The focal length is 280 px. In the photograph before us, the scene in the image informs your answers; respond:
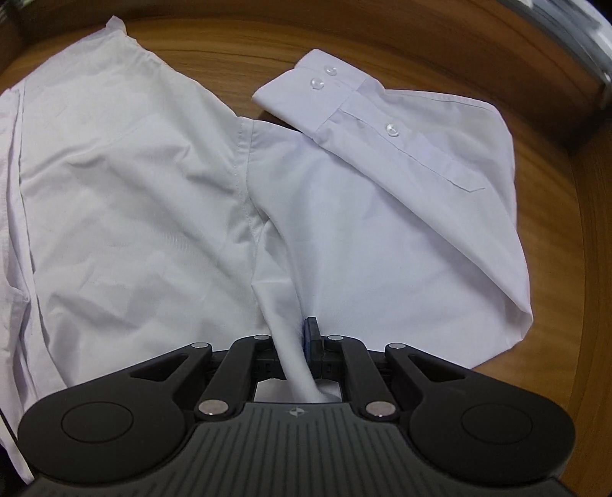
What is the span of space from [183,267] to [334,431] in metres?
0.125

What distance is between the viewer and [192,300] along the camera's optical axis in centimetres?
14.5

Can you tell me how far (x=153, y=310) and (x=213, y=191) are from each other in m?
0.076

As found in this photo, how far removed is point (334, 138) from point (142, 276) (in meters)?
0.144

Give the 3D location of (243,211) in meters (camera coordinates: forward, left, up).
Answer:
(0.157, 0.031, 0.026)

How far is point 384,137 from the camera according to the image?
17.0 centimetres

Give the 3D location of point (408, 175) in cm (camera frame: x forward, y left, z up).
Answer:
(16.2, -6.9, 5.2)

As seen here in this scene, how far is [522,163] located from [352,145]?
209mm

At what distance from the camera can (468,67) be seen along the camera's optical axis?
22.8 cm

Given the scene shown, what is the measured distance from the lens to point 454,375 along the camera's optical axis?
0.225 ft

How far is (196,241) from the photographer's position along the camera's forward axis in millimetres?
150

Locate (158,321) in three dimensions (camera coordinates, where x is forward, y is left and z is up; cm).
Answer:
(14.0, 7.7, -3.5)

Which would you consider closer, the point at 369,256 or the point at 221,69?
the point at 369,256

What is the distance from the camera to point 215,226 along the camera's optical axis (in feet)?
0.500

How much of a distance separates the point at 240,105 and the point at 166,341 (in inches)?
7.00

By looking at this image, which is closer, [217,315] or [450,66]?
[217,315]

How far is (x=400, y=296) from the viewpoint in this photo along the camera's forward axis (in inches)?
5.80

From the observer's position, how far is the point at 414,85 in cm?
22.7

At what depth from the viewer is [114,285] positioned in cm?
14.2

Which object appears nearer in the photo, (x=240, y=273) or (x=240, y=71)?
(x=240, y=273)

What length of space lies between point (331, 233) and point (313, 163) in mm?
47
